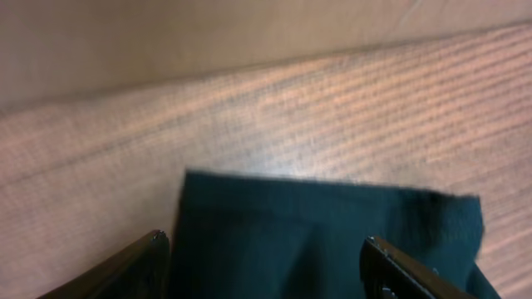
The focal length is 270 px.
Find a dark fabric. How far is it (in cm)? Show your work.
Position in the image: (270, 233)
Opposite edges: (174, 235), (481, 235)
Span in the image = 481 − 174 = 307 px
Physical span ≈ 16.5 cm
Distance = focal length × physical span / span in the image = 270 × 16.5 / 307 = 14.5 cm
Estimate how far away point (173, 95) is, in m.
0.155
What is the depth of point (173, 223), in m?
0.132
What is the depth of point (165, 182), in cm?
13.8
